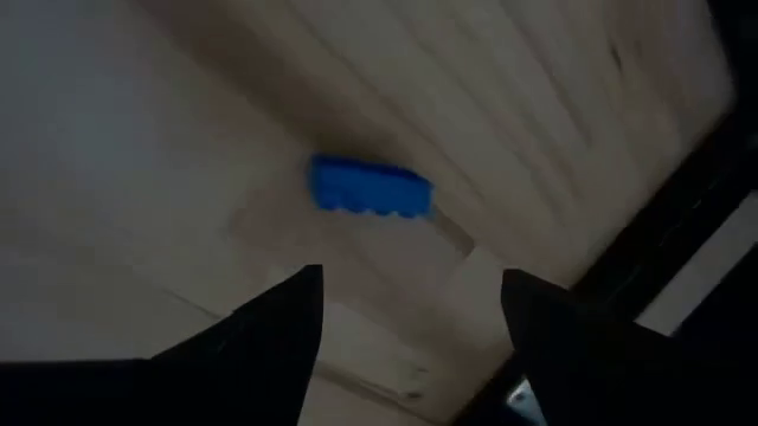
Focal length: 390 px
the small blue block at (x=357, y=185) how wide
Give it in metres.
Looks like 0.026 m.

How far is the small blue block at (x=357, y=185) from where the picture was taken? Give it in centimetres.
19.9 cm.

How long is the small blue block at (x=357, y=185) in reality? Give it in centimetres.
Probably 6.6 cm.

